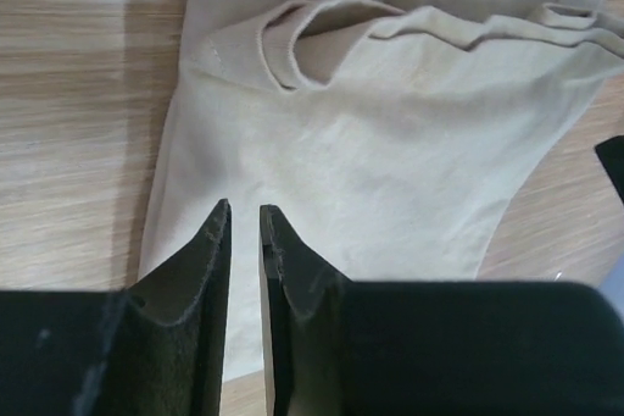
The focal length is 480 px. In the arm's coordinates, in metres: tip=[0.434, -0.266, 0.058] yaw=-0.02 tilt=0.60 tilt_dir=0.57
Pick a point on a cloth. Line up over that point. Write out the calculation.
Cloth: at (391, 125)
Spot straight below the gripper: (205, 162)
Gap right in the image ≈ 0.075 m
Gap up in the image ≈ 0.001 m
Image right, in the arm's axes = (cos(yaw), sin(yaw)) = (cos(-0.02), sin(-0.02)) = (1.000, -0.020)
Image up, in the arm's axes = (-sin(yaw), cos(yaw)) = (0.020, 1.000)
Move = gap right × image right + gap up × image up = 0.075 × (1.000, -0.020) + 0.001 × (0.020, 1.000) = (0.075, -0.001) m
New position = tip + move = (0.434, -0.266) + (0.075, -0.001) = (0.509, -0.267) m
Length of the move = √(0.075² + (-0.001)²) = 0.075 m
Lined up already (within 0.02 m)? 0.075 ≥ 0.02, so no
